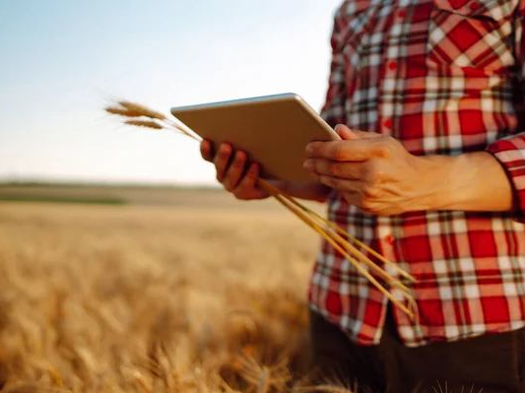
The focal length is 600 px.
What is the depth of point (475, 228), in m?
0.830
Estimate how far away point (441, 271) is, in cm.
83.8
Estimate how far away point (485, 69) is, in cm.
84.6
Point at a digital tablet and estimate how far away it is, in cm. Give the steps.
Location: (263, 131)
Endpoints: (170, 109), (338, 139)
Apparent size = sqrt((338 - 170)^2 + (139 - 109)^2) = 171 px
Actual size ≈ 21.5 cm
Depth = focal length * actual size / apparent size = 600 * 21.5 / 171 = 75.4 cm
